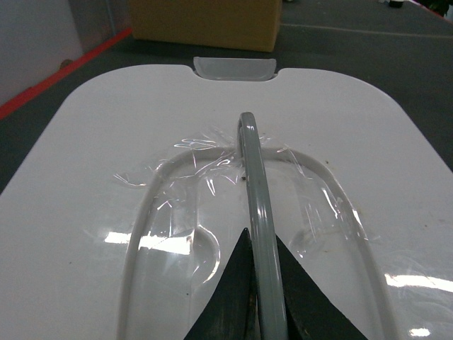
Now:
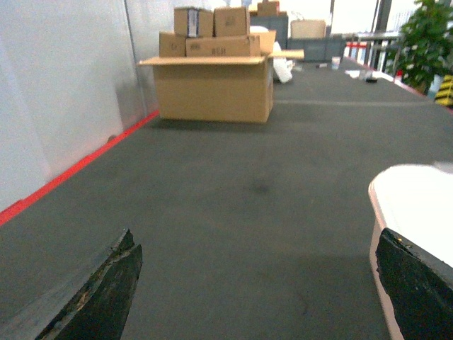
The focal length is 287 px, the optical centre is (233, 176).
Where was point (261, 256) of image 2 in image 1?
hidden
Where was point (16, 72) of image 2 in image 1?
out of view
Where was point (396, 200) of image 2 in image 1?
out of view
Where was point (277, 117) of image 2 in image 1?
[286, 45]
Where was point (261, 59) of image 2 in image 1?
out of view
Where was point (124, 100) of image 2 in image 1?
[81, 9]
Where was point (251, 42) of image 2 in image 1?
out of view
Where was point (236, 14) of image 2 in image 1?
out of view
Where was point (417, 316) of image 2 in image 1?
on the gripper
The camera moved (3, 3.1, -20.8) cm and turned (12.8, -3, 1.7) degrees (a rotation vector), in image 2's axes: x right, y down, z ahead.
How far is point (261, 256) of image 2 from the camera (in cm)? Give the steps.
Same point in image 1: hidden, so can't triangulate
Depth ≈ 49.8 cm
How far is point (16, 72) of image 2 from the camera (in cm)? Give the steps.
Same point in image 1: out of view, so can't triangulate
Depth ≈ 68.3 cm
